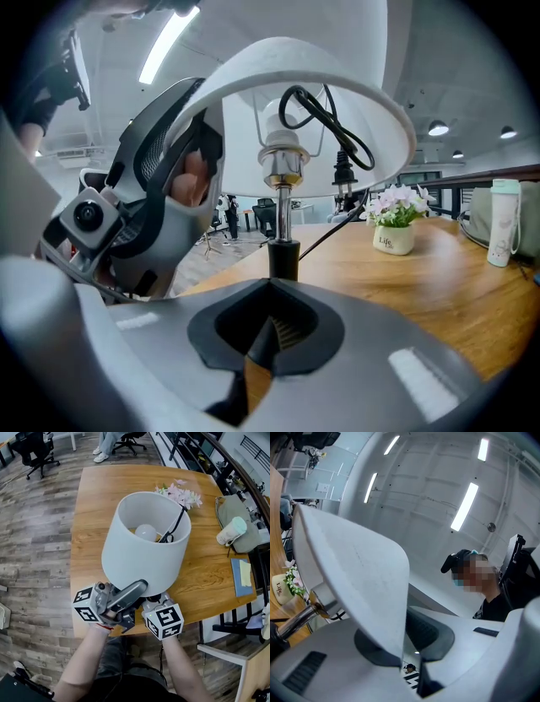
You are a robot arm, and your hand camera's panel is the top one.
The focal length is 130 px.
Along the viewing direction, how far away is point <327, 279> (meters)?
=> 0.254 m
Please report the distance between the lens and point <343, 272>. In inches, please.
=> 10.3 in
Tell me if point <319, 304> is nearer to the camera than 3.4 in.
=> Yes
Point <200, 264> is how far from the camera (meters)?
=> 2.082 m
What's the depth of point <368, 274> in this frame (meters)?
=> 0.225 m
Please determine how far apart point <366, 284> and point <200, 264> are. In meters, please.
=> 2.505 m
